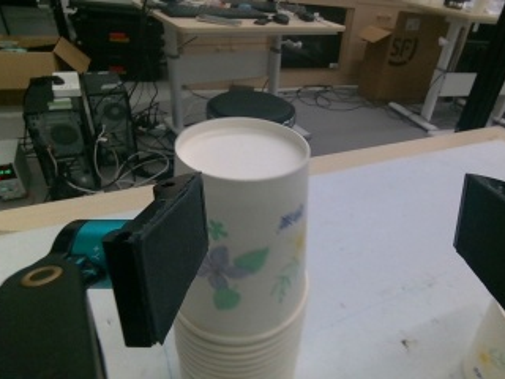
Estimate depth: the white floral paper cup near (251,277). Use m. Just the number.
0.139

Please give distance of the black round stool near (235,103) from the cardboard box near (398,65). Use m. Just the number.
1.757

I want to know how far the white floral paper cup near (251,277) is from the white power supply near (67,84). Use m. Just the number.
1.526

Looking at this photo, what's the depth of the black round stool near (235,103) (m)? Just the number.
1.235

